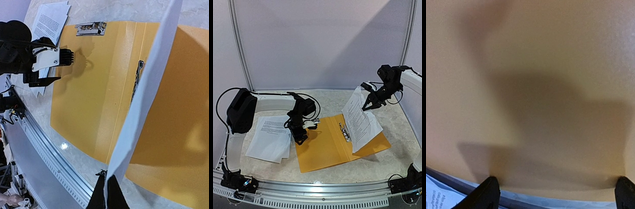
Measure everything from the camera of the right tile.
hand move to the folder at x=563, y=65 (centimeters; count left and up and forward as positive):
[-0.2, 7.3, -0.7]
